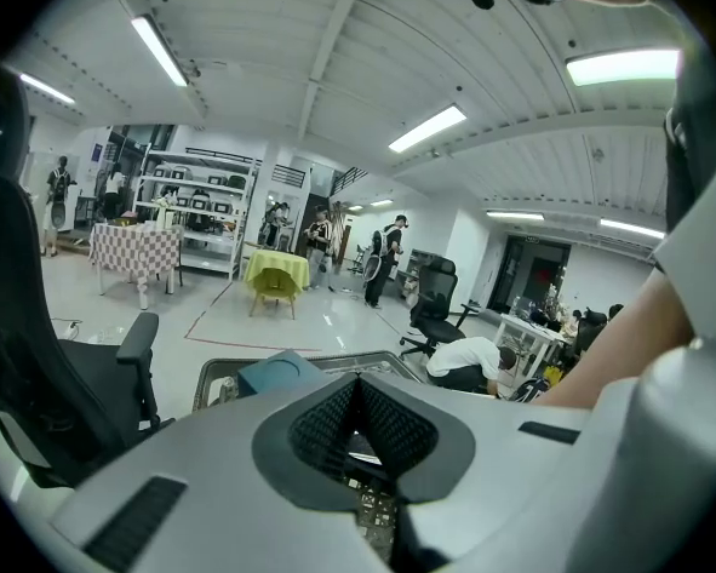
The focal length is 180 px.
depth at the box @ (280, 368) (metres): 0.38
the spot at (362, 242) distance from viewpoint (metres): 5.36
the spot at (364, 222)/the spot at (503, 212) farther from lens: spot at (364, 222)
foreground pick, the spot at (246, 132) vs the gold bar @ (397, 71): not found
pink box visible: no
